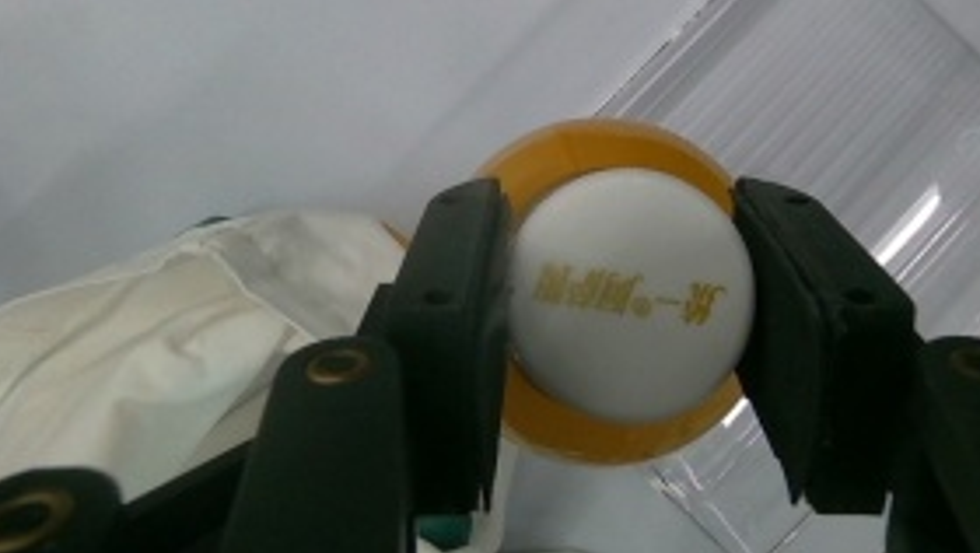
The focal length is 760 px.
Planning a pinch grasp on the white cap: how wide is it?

It's about 29 millimetres across.

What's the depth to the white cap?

I'd say 92 millimetres.

